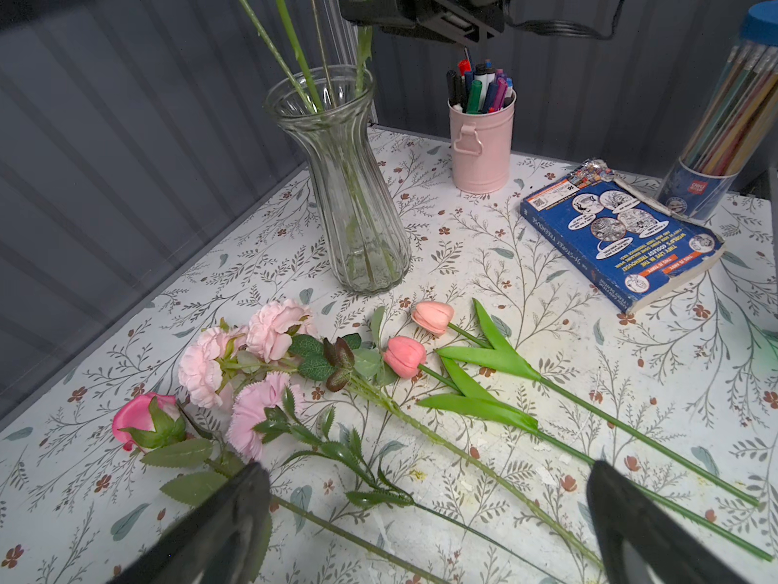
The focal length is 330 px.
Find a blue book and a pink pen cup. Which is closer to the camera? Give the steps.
Blue book: at (633, 246), depth ≈ 38.0 cm
Pink pen cup: at (481, 132), depth ≈ 43.7 cm
Compare the depths: 38.0 < 43.7
Closer to the camera: blue book
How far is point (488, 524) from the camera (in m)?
0.263
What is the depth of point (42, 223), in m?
0.372
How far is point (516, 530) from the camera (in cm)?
25.9
